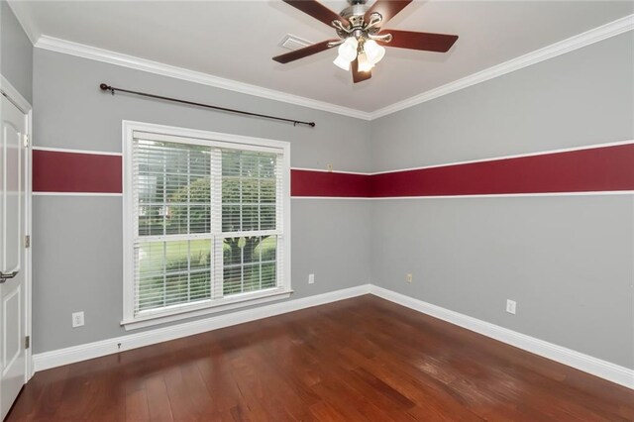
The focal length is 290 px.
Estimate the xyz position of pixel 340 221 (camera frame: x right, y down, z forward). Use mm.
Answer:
(330, 148, 4070)

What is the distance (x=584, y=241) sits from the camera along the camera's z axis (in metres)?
2.36

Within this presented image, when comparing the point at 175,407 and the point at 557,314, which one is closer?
the point at 175,407

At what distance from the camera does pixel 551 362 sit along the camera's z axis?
8.12 feet

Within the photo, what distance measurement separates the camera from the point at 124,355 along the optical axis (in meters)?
2.61

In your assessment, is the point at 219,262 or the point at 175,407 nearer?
the point at 175,407

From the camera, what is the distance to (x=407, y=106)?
382 centimetres

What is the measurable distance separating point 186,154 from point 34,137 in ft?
3.77

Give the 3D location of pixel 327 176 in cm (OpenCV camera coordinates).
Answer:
(14, -47, 396)

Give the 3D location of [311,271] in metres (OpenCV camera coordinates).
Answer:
(-0.07, 0.81, 3.81)

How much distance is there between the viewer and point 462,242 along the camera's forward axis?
3.23m

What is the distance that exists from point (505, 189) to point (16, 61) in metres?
4.14

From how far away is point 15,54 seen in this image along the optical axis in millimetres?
1996

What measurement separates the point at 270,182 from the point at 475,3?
2.54 metres

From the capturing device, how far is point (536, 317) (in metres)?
2.62

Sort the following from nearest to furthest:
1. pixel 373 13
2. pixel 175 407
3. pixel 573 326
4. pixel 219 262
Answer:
pixel 373 13 < pixel 175 407 < pixel 573 326 < pixel 219 262

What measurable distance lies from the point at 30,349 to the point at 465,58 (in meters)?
4.48

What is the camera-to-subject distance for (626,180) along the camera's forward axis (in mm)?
2141

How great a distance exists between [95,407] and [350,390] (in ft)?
5.73

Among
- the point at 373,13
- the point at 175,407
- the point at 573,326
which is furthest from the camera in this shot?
the point at 573,326

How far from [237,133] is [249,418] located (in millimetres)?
2676

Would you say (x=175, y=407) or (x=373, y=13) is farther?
(x=175, y=407)

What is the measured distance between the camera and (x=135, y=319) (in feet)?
8.84
